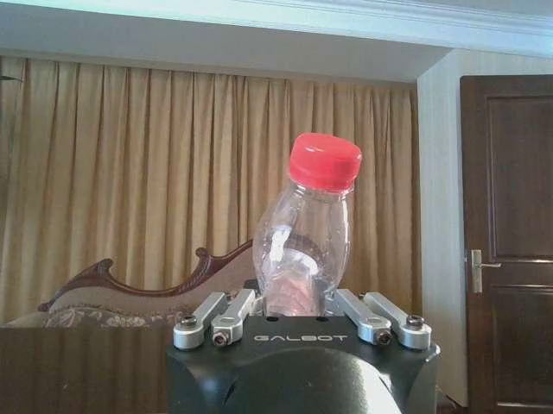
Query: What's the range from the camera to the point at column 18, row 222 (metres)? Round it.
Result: 2.46 m.
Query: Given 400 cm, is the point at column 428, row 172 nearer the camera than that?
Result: Yes.
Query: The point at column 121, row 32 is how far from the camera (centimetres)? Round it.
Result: Looks like 209 cm.
